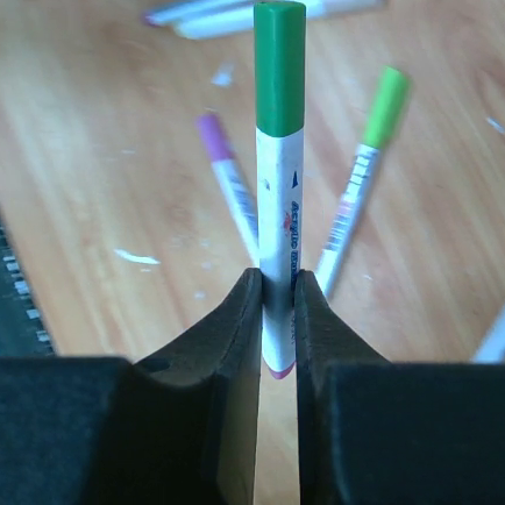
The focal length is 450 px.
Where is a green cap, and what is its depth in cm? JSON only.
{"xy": [278, 19], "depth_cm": 9.8}
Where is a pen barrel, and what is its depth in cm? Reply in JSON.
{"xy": [354, 197], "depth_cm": 24.8}
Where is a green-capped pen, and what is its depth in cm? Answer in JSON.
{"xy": [390, 100], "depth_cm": 23.7}
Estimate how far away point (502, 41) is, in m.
0.22
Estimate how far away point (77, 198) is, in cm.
33.0
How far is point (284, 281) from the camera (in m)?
0.14
